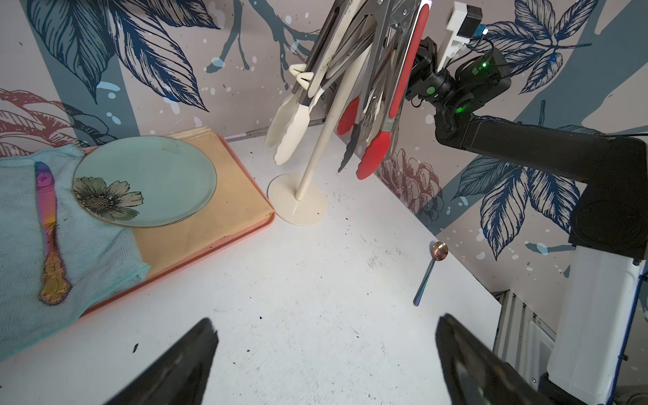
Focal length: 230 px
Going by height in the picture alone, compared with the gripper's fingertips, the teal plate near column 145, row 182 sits higher.
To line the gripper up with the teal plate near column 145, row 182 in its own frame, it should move 30.9cm to the left and 6.8cm down.
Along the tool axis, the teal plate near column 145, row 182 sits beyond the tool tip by 30.4cm.
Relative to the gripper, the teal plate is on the left.
